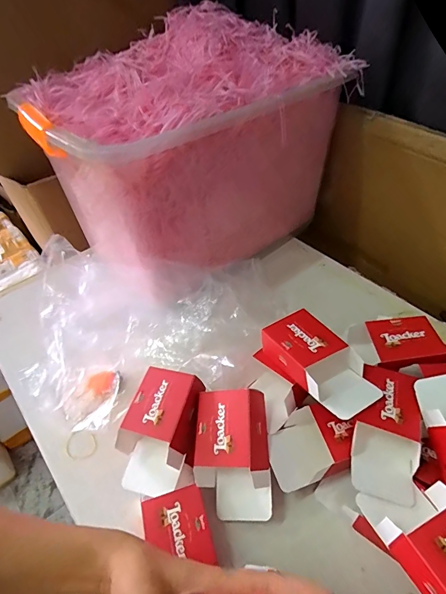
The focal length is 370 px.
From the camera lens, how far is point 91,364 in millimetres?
691

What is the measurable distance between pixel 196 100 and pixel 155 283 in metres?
0.312

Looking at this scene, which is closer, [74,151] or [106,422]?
[74,151]

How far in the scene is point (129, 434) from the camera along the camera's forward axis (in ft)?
1.668

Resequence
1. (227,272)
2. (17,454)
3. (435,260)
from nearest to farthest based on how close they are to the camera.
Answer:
(227,272) → (435,260) → (17,454)

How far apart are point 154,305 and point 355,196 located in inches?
20.70

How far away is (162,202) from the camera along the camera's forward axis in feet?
1.957

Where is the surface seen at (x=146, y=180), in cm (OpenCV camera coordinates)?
(-11.2, -17.1, 55.7)

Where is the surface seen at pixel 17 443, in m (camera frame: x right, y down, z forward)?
(-0.716, 0.511, 1.294)

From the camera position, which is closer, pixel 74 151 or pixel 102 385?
pixel 74 151

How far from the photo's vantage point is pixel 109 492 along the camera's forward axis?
1.757 feet

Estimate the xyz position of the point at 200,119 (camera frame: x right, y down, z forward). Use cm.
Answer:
(-3.4, -26.4, 56.6)

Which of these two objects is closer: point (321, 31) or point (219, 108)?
point (219, 108)

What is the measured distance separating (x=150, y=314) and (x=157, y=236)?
0.170 m

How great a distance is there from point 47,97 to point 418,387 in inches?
29.71

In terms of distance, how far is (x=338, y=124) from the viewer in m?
0.795

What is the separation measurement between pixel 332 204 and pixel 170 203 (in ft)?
1.528

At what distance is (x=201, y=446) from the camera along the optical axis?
49.7 centimetres

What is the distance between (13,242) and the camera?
4.010ft

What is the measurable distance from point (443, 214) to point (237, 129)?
506 mm

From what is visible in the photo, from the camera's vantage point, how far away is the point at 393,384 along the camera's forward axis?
511 mm

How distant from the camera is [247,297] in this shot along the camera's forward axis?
27.95 inches

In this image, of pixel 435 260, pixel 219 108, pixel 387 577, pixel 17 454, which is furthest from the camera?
pixel 17 454
